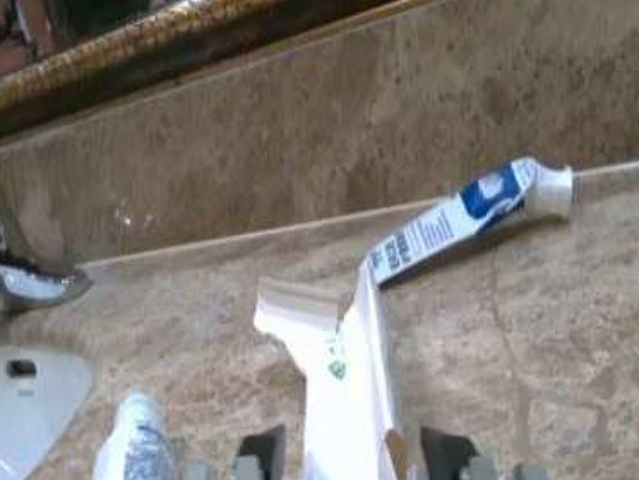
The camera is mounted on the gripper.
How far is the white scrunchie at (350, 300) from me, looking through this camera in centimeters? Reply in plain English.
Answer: I'd need a view that shows the white scrunchie, and this one doesn't.
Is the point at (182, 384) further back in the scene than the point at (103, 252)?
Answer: No.
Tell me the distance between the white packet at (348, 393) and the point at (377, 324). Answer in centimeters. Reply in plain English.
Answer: It's about 2.9cm.
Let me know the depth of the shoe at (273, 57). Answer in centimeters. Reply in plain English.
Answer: No shoe in view, so I can't say.
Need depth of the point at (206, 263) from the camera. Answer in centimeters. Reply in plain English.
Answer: It's roughly 54.1cm from the lens.
